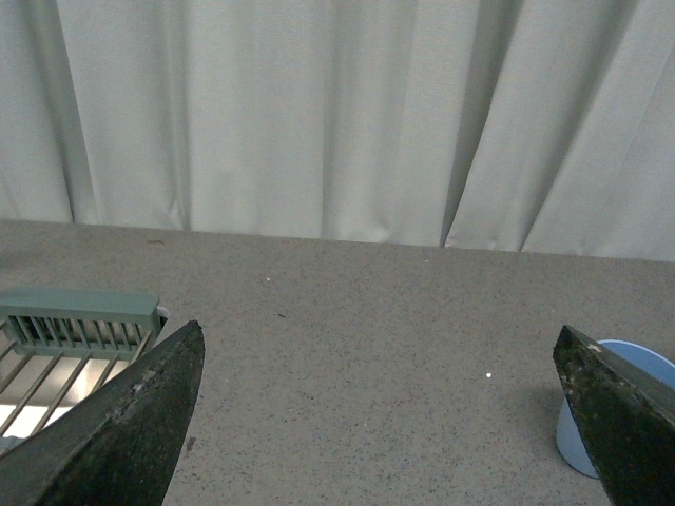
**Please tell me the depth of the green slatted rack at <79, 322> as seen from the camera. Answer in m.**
0.472

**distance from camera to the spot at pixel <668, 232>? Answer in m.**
0.644

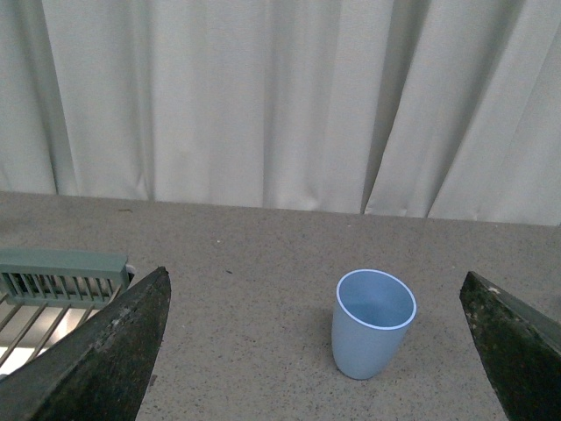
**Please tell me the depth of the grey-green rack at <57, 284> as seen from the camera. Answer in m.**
0.478

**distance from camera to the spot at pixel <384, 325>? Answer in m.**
0.391

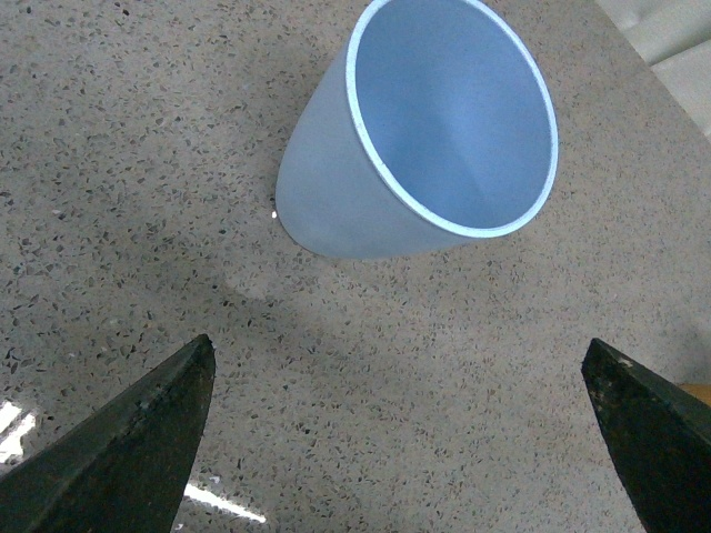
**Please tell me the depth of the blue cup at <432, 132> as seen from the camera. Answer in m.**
0.185

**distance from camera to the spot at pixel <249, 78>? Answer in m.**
0.210

